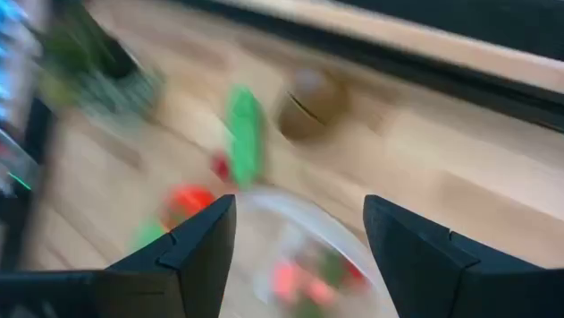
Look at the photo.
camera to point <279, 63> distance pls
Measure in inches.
Approx. 11.1 inches

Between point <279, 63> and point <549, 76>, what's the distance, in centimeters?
Approx. 20.4 centimeters

